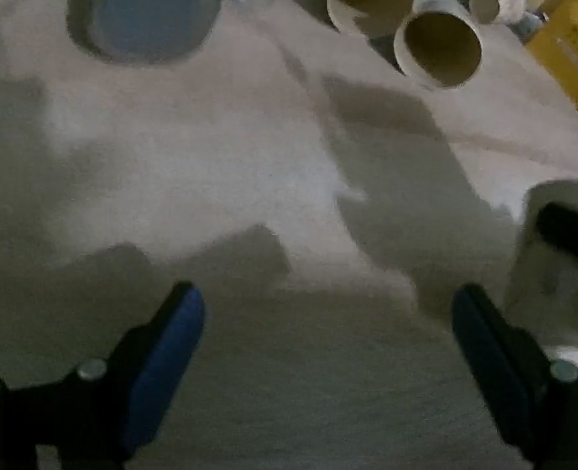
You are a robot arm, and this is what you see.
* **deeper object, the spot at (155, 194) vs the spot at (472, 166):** spot at (472, 166)
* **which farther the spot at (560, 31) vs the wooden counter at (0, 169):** spot at (560, 31)
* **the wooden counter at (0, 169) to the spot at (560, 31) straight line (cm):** 68.2
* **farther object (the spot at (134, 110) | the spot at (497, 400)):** spot at (134, 110)
